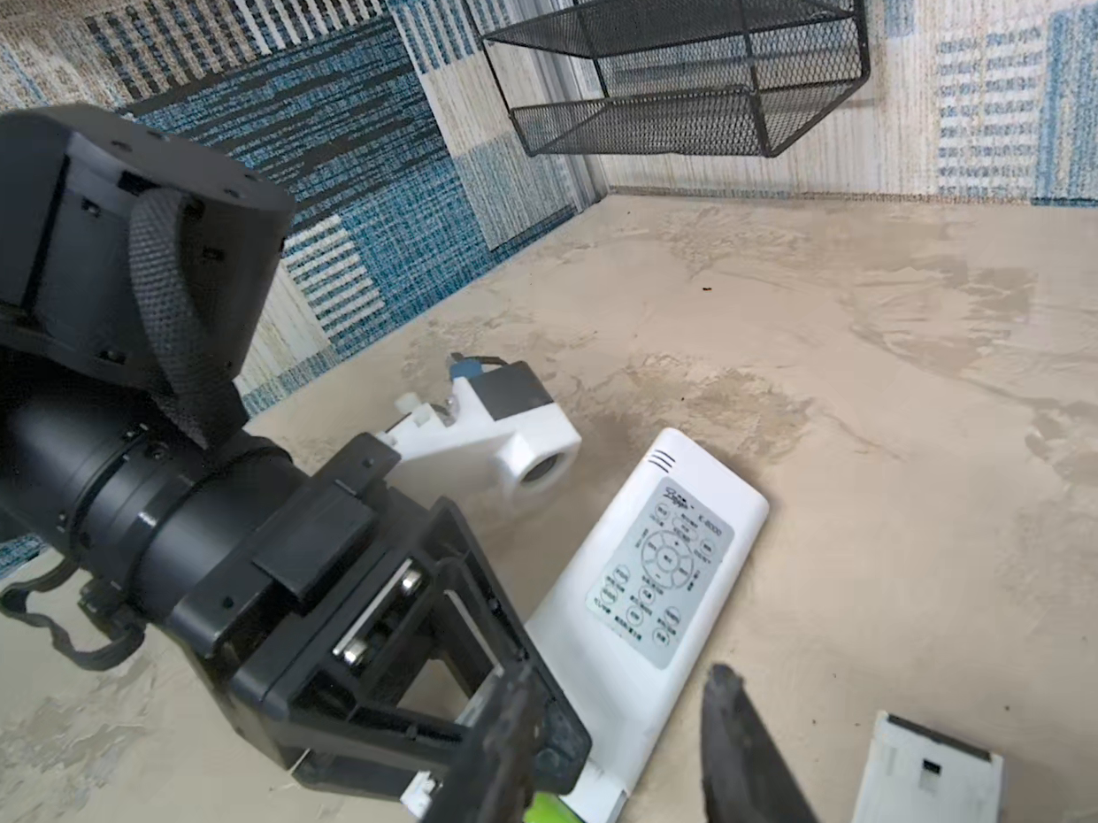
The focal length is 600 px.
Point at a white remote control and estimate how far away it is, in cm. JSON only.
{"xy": [661, 568], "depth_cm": 22.7}
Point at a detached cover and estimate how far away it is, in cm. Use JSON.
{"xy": [926, 816], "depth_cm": 14.3}
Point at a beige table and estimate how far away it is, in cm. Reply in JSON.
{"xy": [1066, 411], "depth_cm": 25.3}
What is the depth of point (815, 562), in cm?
23.4
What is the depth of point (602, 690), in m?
0.203
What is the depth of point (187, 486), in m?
0.172
